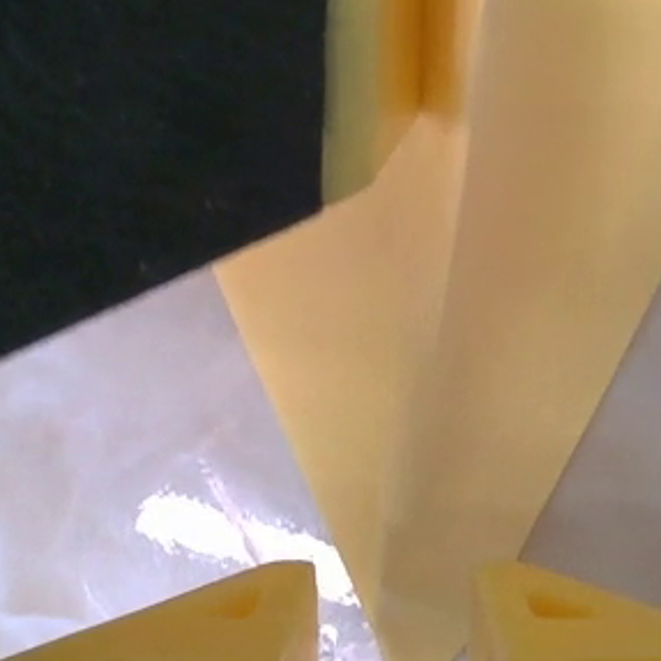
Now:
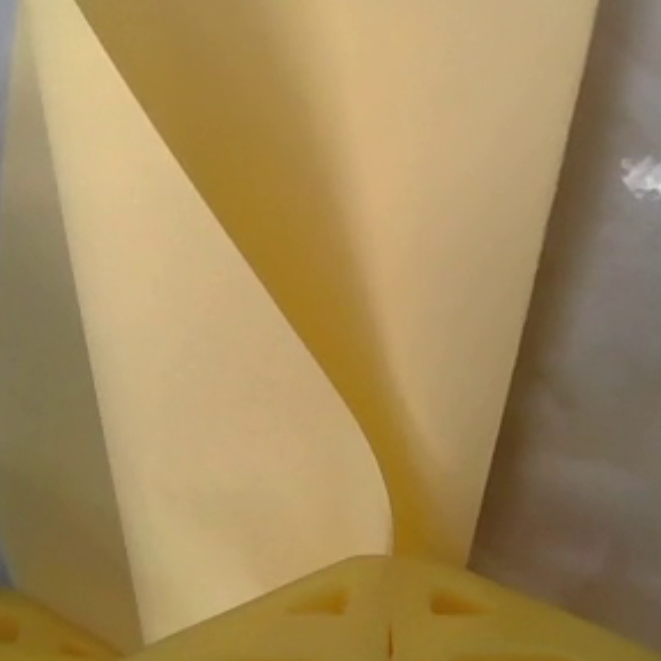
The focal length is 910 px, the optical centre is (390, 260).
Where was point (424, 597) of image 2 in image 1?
on the gripper
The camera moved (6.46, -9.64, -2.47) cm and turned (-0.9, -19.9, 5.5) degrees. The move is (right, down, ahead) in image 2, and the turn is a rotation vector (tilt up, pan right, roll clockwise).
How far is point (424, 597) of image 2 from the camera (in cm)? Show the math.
Same point in image 1: it moves with the camera, so can't triangulate
Estimated depth ≈ 8.0 cm
